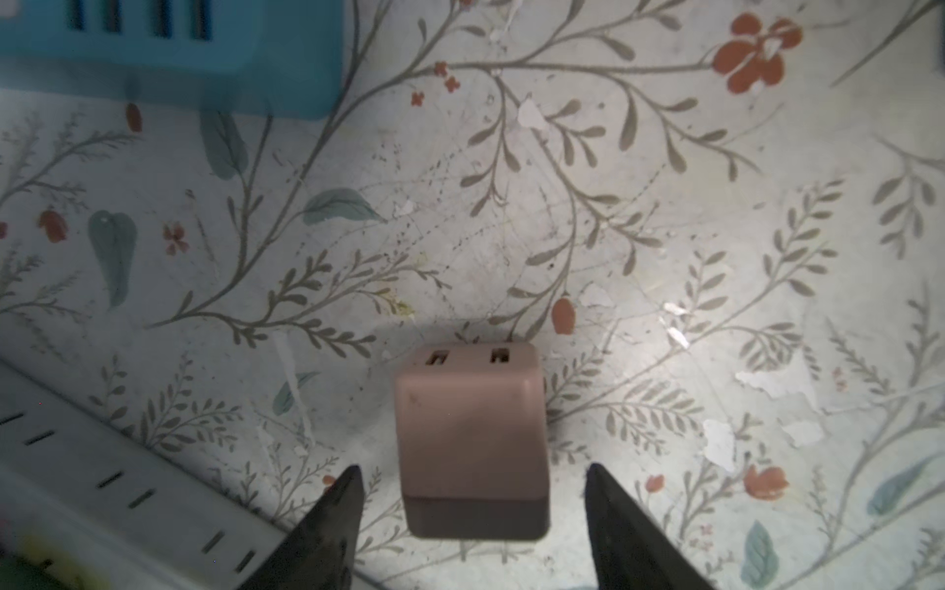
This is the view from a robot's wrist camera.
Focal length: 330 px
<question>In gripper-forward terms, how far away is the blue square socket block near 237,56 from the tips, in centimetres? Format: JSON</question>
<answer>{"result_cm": 2.5}</answer>
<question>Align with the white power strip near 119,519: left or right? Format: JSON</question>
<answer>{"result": "left"}</answer>
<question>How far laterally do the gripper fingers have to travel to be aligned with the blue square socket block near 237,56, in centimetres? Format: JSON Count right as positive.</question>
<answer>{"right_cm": -5.0}</answer>
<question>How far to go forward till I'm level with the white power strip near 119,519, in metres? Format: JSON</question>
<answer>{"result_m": 0.006}</answer>
